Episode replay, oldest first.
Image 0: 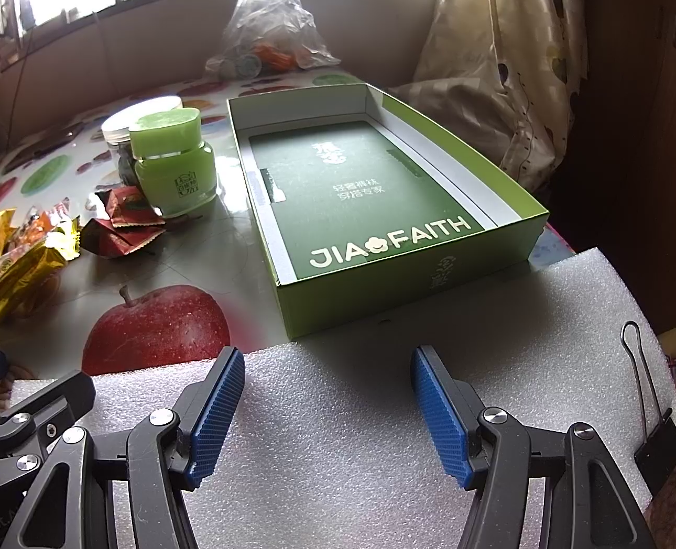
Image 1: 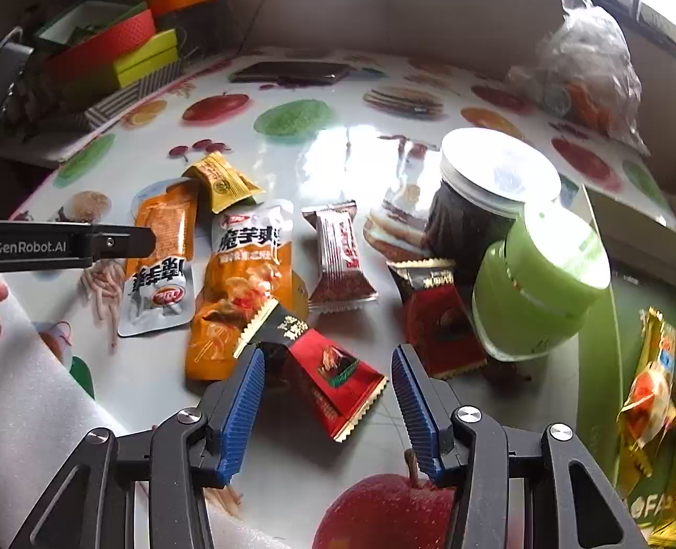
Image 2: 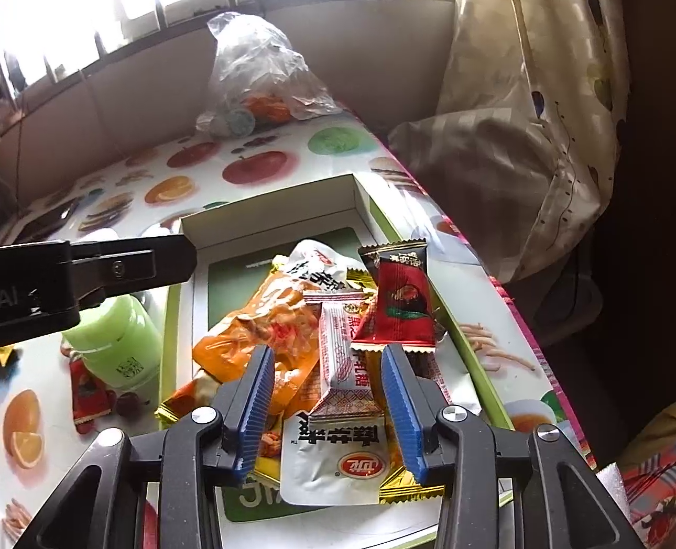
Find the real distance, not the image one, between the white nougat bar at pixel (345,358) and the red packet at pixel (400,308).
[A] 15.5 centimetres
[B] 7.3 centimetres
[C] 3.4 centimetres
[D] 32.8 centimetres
C
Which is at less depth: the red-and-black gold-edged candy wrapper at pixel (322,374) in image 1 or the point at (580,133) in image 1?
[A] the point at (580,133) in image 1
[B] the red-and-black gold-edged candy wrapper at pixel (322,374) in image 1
B
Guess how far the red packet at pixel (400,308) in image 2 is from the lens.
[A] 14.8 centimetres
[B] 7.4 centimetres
A
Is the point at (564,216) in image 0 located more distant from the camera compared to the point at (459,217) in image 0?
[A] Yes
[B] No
A
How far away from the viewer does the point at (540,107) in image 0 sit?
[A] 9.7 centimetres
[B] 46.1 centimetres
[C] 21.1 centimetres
B
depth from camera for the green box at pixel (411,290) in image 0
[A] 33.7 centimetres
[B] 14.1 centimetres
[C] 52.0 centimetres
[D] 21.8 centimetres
B
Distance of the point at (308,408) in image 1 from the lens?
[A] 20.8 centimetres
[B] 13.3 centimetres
B
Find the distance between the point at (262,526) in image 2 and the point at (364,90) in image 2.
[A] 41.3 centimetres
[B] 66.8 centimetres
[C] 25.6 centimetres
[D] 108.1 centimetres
B
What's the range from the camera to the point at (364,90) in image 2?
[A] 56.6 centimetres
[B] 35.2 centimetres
A
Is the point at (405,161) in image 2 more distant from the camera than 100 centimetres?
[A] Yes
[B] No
B
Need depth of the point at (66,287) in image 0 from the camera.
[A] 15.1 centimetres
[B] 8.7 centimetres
A
